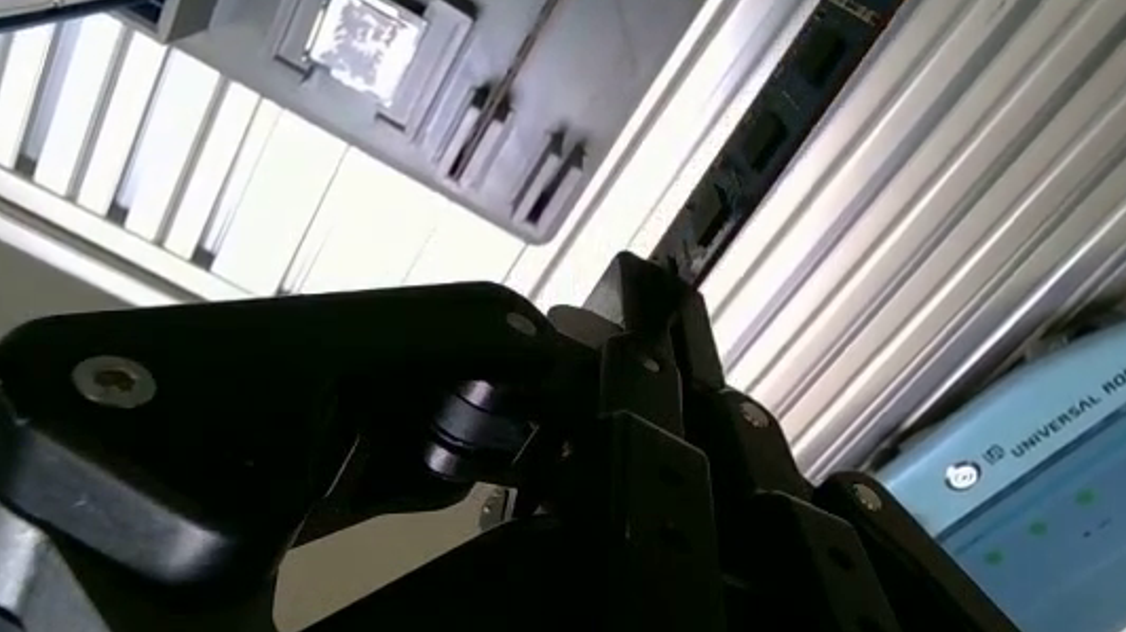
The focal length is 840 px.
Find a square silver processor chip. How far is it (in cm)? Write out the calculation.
Pixel: (366, 36)
Opposite edges: (319, 19), (408, 63)
Size in pixels = sqrt((408 - 319)^2 + (63 - 19)^2) = 99 px
Real size: about 3.6 cm
Distance = focal length * real size / size in pixels = 840 * 3.6 / 99 = 30.5 cm
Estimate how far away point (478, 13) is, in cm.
32.1
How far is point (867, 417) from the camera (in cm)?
42.7
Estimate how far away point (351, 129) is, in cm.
34.3
